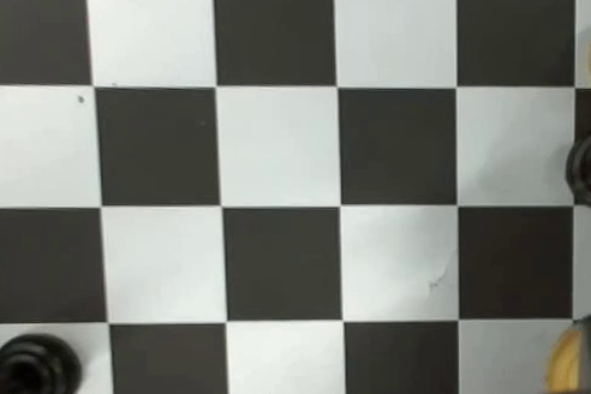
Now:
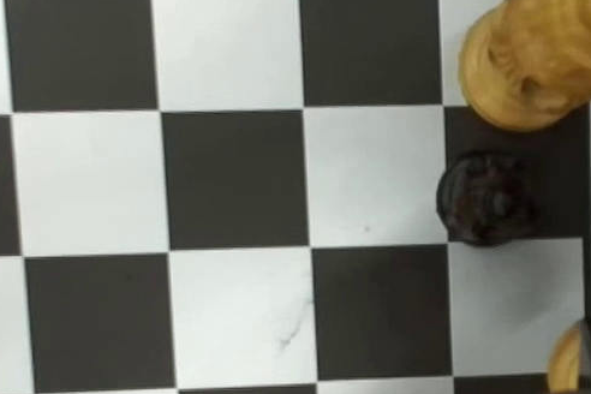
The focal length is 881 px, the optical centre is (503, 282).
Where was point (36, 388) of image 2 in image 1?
[229, 316]
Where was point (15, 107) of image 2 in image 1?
[219, 81]
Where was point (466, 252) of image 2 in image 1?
[589, 214]
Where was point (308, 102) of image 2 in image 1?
[460, 82]
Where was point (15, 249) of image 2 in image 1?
[215, 200]
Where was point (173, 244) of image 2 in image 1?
[344, 200]
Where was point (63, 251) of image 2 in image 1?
[254, 203]
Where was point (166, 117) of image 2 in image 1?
[342, 92]
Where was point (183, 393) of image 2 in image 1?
[347, 325]
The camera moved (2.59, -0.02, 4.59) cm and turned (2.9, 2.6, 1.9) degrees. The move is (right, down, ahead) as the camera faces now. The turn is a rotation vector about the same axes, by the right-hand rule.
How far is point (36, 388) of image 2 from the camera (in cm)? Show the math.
Match in image 1: (229, 316)
Lens distortion: small
Corrected for the turn = (229, 316) rotated by (-2.9, -2.6, -1.9) degrees = (185, 372)
Parallax in x = 185 - 36 = 149 px
Pixels from centre = 185 - 503 = -318 px
Depth = (focal length * move right - pixels from centre * move ahead) / parallax = (881 * 2.59 - (-318) * 4.59) / 149 = (2281.79 - (-1459.62)) / 149 = 3741.41 / 149 = 25.1 cm
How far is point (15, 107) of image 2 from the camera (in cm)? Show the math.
Match in image 1: (219, 81)
Lens distortion: small
Corrected for the turn = (219, 81) rotated by (-2.9, -2.6, -1.9) degrees = (171, 135)
Parallax in x = 171 - 15 = 156 px
Pixels from centre = 171 - 503 = -332 px
Depth = (focal length * move right - pixels from centre * move ahead) / parallax = (881 * 2.59 - (-332) * 4.59) / 156 = (2281.79 - (-1523.88)) / 156 = 3805.67 / 156 = 24.4 cm
